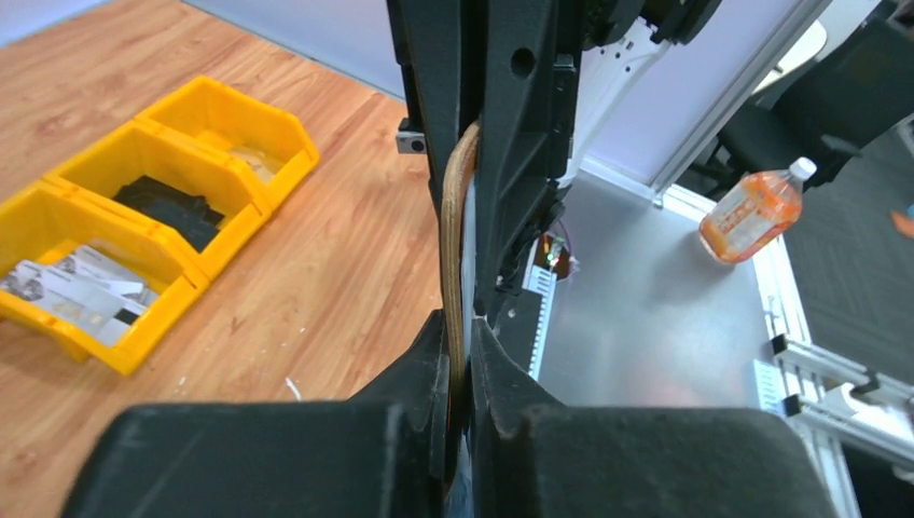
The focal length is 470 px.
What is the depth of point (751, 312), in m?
0.780
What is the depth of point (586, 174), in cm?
87.7
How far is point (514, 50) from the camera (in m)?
0.144
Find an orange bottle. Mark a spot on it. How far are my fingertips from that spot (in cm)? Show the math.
Where the fingertips would meet: at (462, 321), depth ≈ 14.9 cm
Orange bottle: at (760, 207), depth ≈ 74.1 cm
Ahead = object depth - fingertip depth = 74.1 - 14.9 = 59.2 cm
Right of the fingertips ≈ 47.5 cm
Down from the fingertips ≈ -10.8 cm
Distance = sqrt(ahead^2 + right^2 + down^2) = sqrt(59.2^2 + 47.5^2 + (-10.8)^2) = 76.7 cm
